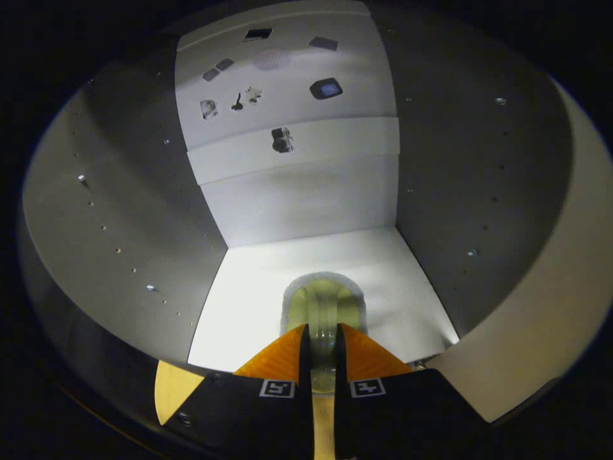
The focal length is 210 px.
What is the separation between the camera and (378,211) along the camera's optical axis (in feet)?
1.184

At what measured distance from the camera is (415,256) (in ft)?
0.976

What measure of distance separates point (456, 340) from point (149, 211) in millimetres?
420

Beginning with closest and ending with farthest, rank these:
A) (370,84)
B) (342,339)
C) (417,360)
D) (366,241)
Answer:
(342,339), (417,360), (370,84), (366,241)

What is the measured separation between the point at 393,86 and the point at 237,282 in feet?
1.423

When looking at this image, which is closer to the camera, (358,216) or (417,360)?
(417,360)

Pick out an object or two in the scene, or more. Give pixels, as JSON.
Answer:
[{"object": "open cabinet", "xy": [122, 211]}]

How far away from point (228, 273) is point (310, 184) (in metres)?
0.220

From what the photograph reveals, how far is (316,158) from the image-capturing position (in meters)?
0.310

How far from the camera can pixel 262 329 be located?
228 mm

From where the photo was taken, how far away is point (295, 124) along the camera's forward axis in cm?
27.7

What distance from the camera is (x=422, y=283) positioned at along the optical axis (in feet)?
0.817

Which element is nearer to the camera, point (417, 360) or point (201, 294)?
point (417, 360)

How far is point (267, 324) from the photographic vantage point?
234 millimetres

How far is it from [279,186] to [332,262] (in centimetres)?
16.5

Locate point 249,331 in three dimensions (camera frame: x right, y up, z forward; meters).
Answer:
(-0.074, -0.145, 0.228)

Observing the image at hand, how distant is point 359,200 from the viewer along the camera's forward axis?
35.0 centimetres

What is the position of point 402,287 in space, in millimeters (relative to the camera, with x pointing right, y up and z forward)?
(129, -89, 252)
